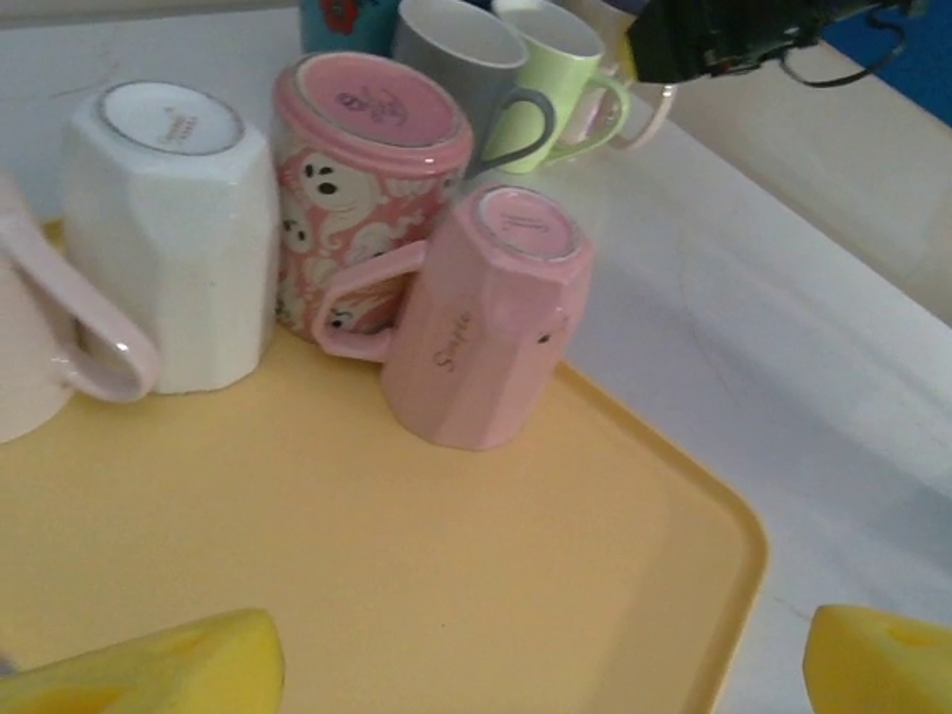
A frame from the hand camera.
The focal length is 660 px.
Q1. How much length does the white mug near (166, 233) have?
A1. approximately 12.4 cm

Q2. Depth-wise, which is further back, the white mug near (166, 233) or the yellow tray?
A2. the yellow tray

Q3. I'd like the real length of the pink faceted mug near (490, 316), please.
A3. approximately 12.2 cm

Q4. Find the distance between the pink faceted mug near (490, 316) and the pink cartoon mug near (374, 166).
A4. approximately 7.6 cm

Q5. Measure the width of the pink faceted mug near (490, 316) from the image.
A5. approximately 8.6 cm

Q6. What's the camera's distance to the pink faceted mug near (490, 316)?
A6. approximately 26.6 cm

